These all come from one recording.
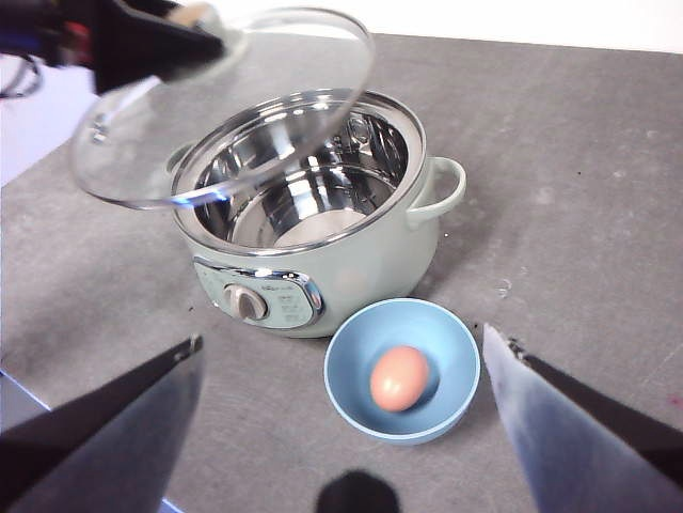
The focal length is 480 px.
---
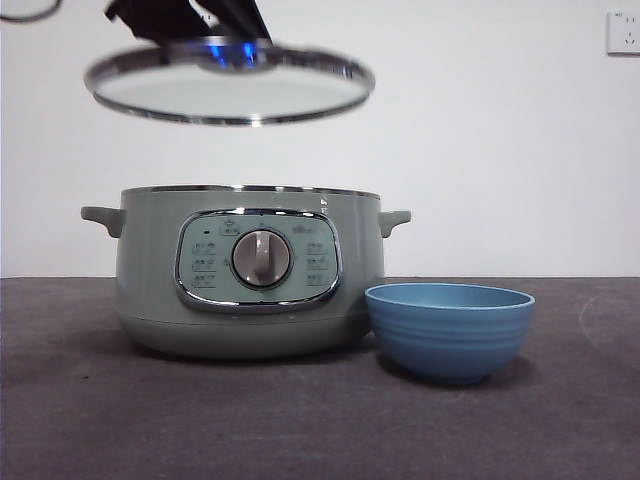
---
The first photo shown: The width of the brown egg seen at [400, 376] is 1.7 in.
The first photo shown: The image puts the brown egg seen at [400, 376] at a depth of 15.0 in.
